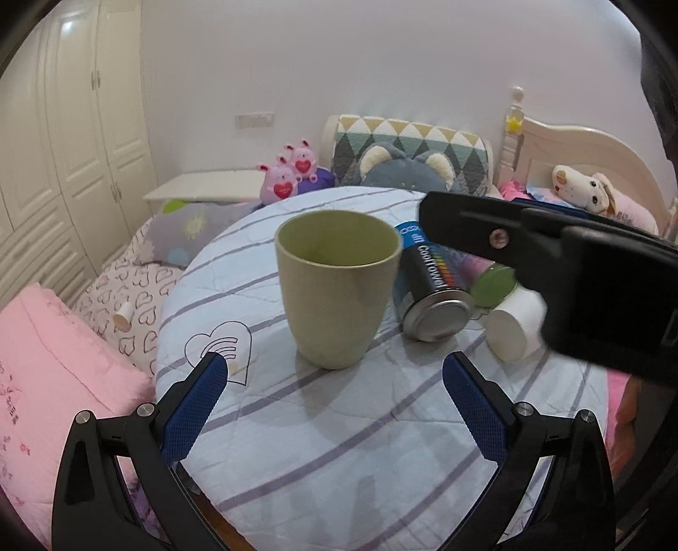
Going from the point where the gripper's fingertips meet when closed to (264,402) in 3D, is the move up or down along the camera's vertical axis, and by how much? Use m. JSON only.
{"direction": "down", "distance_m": 0.054}

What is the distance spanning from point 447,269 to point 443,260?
0.042 feet

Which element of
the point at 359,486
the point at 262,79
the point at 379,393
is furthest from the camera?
the point at 262,79

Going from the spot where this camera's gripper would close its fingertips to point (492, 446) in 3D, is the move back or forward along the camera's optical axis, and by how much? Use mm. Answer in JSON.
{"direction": "back", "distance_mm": 72}

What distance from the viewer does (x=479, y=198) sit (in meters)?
0.064

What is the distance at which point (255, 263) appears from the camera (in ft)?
0.958

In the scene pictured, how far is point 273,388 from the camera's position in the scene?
177 millimetres

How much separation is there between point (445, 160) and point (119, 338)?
1340 mm

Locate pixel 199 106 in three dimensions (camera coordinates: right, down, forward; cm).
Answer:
(-77.9, -100.0, 113.3)

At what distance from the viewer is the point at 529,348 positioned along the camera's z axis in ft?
0.534

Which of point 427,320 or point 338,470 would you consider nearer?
point 338,470

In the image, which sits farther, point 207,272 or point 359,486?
point 207,272

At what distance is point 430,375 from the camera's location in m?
0.187

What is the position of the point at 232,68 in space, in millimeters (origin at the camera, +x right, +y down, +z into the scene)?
(-535, -1103, 969)

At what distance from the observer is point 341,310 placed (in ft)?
0.486

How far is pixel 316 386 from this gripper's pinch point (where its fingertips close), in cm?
6.8

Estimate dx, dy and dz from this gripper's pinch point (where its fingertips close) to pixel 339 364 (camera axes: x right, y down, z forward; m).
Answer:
(0.004, 0.029, 0.055)

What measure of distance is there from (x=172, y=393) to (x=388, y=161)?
0.962 metres

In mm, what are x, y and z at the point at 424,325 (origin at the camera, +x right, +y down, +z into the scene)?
(71, 37, 194)

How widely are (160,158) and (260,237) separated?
1.729 m

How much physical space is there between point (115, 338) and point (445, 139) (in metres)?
1.466

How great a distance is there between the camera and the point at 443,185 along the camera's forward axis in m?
0.847

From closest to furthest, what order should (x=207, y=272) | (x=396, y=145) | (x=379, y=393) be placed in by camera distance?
(x=379, y=393) < (x=207, y=272) < (x=396, y=145)

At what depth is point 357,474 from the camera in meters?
0.129

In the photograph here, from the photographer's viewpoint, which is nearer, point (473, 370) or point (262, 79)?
point (473, 370)

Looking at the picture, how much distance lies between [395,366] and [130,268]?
4.072 ft

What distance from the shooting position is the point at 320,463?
135 mm
